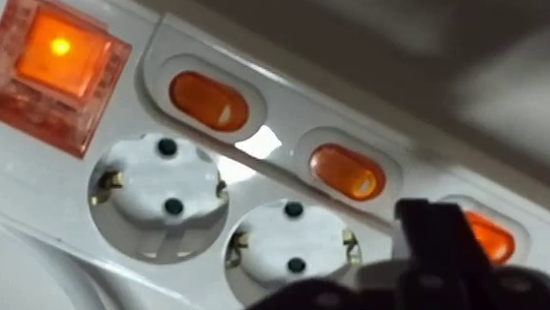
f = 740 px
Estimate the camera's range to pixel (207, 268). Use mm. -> approximately 211 mm
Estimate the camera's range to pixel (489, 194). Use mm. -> approximately 203 mm
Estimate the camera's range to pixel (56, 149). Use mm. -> approximately 202 mm
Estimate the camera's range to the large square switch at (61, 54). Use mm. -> approximately 194 mm
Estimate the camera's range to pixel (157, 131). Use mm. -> approximately 199 mm
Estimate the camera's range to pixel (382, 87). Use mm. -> approximately 230 mm
